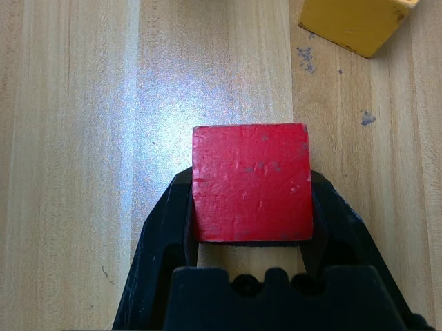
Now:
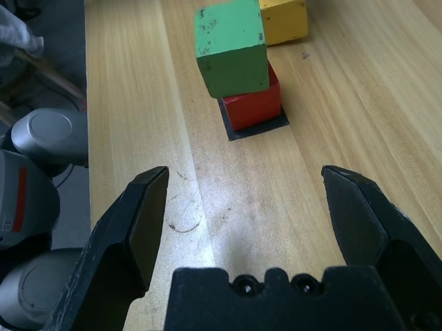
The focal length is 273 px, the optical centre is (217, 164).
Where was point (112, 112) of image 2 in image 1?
[20, 119]
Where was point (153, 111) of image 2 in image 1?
[86, 140]
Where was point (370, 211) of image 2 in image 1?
on the gripper
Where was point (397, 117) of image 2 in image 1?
out of view
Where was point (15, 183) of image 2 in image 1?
out of view
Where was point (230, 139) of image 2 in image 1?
hidden
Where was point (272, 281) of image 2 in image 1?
on the gripper
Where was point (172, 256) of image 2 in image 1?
out of view
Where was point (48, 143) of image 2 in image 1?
out of view
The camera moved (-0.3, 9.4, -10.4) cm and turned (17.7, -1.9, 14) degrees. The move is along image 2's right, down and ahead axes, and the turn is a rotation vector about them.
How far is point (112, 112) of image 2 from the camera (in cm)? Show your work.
Match in image 1: (20, 119)
Lens distortion: small
With the camera's turn undone = (20, 119) rotated by (-17.7, 1.9, -14) degrees = (34, 251)
Disparity in y = 251 - 112 = 139 px
Pixels from centre = 251 - 164 = 87 px
Depth = (focal length · move down - pixels from centre · move ahead) / disparity = (273 · 9.4 - 87 · (-10.4)) / 139 = (2566.2 - (-904.8)) / 139 = 3471 / 139 = 25.0 cm
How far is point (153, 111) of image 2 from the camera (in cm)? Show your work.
Match in image 1: (86, 140)
Lens distortion: small
With the camera's turn undone = (86, 140) rotated by (-17.7, 1.9, -14) degrees = (101, 257)
Disparity in y = 257 - 111 = 146 px
Pixels from centre = 257 - 164 = 93 px
Depth = (focal length · move down - pixels from centre · move ahead) / disparity = (273 · 9.4 - 93 · (-10.4)) / 146 = (2566.2 - (-967.2)) / 146 = 3533.4 / 146 = 24.2 cm
